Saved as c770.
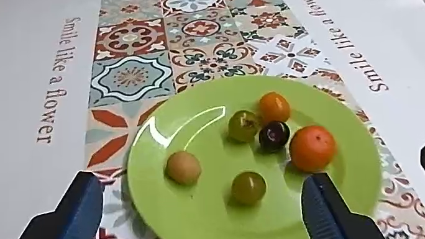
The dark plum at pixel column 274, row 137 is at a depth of 327 mm.
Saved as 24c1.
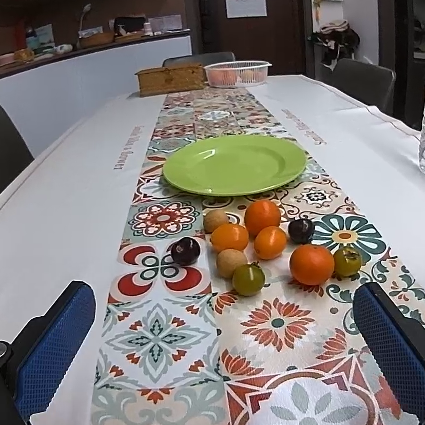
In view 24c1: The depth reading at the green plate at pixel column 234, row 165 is 498 mm.
